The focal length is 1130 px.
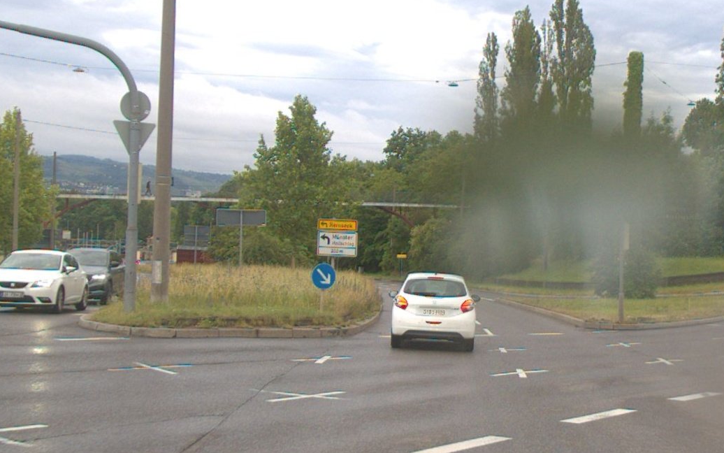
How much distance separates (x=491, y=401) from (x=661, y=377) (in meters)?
5.39

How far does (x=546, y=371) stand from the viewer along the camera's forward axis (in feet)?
60.5

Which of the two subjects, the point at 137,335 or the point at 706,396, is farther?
the point at 137,335

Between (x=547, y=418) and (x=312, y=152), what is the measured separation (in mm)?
54568

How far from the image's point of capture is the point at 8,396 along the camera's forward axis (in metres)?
12.3

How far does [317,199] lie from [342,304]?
36.5 metres

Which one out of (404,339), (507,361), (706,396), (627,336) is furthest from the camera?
(627,336)

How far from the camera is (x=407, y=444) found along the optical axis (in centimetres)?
1000

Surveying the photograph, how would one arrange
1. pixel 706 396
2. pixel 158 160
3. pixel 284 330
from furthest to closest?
pixel 158 160 > pixel 284 330 > pixel 706 396

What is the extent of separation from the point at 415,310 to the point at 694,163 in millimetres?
60937

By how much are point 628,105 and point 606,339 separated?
28.9 metres

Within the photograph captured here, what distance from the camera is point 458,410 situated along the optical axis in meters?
12.7

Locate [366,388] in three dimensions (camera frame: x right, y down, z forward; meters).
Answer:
(0.07, 2.05, 14.97)

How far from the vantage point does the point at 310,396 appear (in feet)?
45.3

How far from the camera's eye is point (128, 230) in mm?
23092

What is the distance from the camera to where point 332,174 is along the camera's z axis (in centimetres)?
6861

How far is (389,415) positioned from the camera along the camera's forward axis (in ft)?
39.3

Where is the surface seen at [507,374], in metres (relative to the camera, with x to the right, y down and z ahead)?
(2.28, 2.21, 17.56)

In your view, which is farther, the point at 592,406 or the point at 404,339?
the point at 404,339

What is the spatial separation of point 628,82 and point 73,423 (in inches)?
1906

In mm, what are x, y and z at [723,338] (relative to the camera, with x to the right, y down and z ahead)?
(10269, 3003, 31312)

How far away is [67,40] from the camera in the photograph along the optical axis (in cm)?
2288

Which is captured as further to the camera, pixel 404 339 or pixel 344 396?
pixel 404 339
